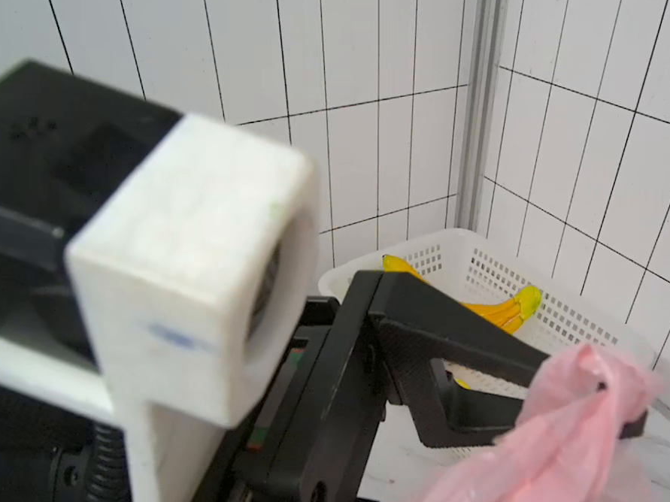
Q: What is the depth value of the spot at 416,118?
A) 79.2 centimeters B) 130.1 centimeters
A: A
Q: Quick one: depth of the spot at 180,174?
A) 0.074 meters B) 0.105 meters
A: A
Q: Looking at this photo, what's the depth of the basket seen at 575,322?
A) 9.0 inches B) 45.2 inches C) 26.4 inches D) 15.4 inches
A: C
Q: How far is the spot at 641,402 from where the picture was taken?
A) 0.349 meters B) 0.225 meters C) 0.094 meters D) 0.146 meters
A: C
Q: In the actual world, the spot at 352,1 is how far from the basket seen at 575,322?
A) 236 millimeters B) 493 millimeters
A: B
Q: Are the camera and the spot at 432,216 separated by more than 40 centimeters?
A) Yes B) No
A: A
